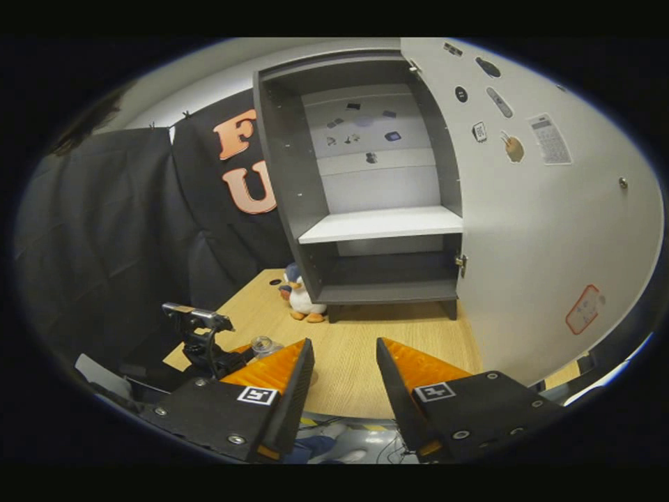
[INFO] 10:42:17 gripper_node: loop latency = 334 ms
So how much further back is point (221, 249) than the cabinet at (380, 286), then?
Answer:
58.8 centimeters
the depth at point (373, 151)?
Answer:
69.8 centimeters
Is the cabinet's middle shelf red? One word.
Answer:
White
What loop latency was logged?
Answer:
334 ms
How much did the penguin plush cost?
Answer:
The photo can't show what the plush cost.
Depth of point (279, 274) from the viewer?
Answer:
110.9 centimeters
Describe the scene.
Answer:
A gripper with black and orange fingers faces an open grey cabinet standing on a wooden table. The cabinet has a white shelf inside and stickers on its open door, and a penguin plush sits beside it. Black fabric with large letters hangs in the background.
